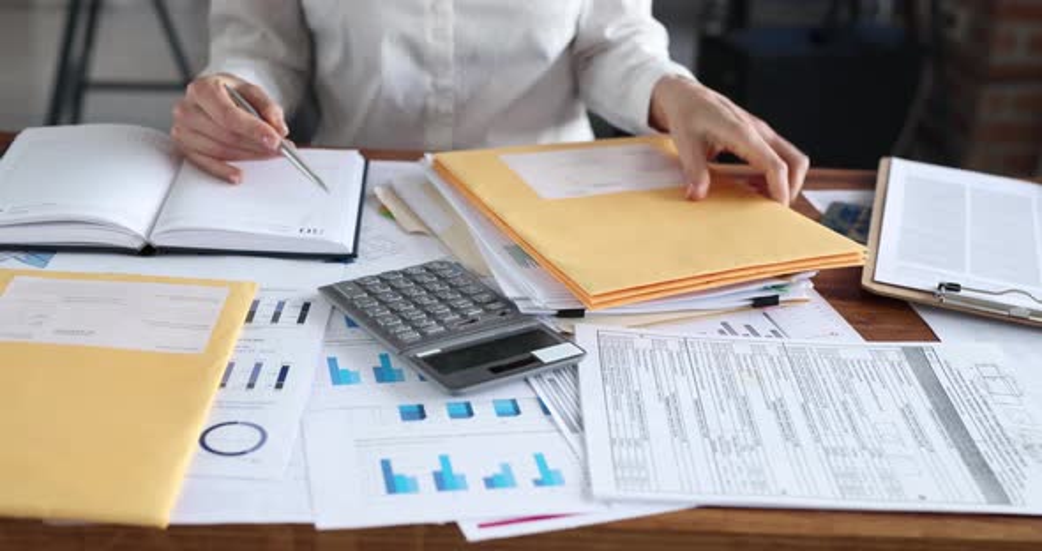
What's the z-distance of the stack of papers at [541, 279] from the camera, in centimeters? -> 112.0 centimeters.
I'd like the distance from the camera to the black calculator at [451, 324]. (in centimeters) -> 107.5 centimeters.
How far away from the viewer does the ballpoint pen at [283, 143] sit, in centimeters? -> 126.8 centimeters.
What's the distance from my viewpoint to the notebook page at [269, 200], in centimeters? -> 122.4 centimeters.
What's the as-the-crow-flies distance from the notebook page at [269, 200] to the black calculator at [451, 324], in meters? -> 0.217 meters.
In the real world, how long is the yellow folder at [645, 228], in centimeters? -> 28.8 centimeters.
